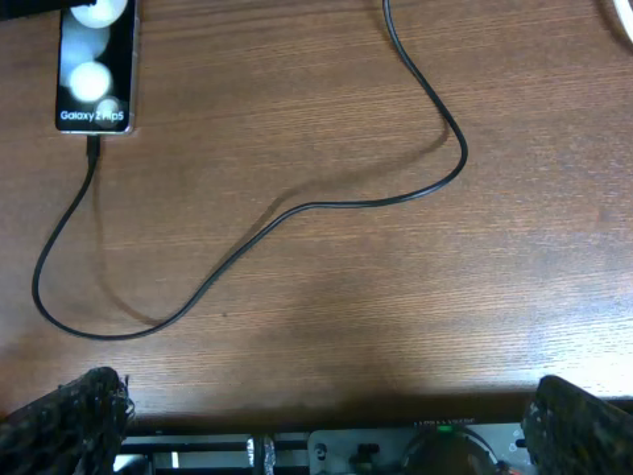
TCP aim correction toward the phone @ (99, 27): 201 mm left and 84 mm up
the phone @ (99, 27) distance from lens: 364 mm
